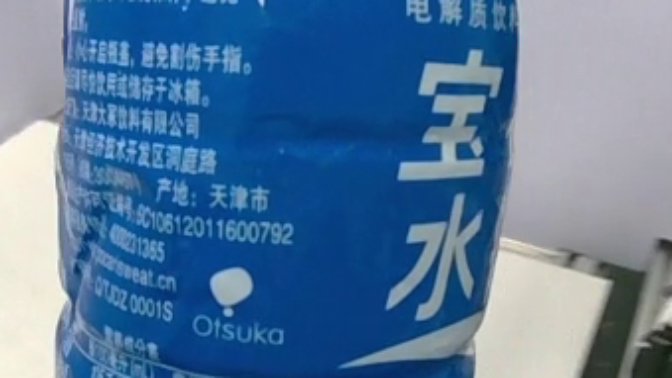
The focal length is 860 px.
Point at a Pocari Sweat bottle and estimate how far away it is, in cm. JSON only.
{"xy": [292, 4], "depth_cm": 7.5}
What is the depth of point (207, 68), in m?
0.078
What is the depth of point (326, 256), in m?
0.082
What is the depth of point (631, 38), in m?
0.768
